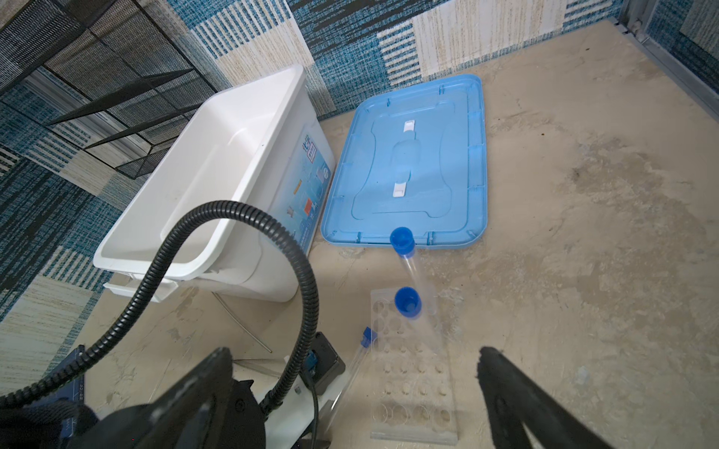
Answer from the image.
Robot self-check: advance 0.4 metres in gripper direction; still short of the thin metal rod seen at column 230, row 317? no
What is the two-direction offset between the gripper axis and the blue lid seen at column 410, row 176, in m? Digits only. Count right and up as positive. 0.093, -0.036
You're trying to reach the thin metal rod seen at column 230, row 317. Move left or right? left
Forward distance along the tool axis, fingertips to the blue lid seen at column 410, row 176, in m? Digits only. 0.333
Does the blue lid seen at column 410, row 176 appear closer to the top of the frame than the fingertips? yes
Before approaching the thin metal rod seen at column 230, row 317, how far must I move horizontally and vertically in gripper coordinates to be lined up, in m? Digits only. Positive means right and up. -0.201, -0.230
